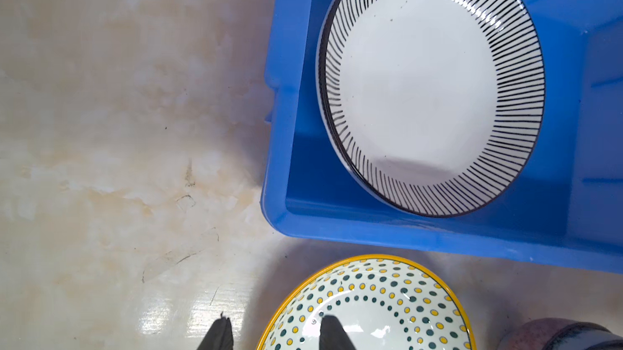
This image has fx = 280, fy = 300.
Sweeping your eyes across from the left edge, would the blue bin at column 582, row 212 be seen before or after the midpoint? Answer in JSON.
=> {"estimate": "after"}
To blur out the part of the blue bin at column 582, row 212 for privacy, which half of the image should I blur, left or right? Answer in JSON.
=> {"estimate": "right"}
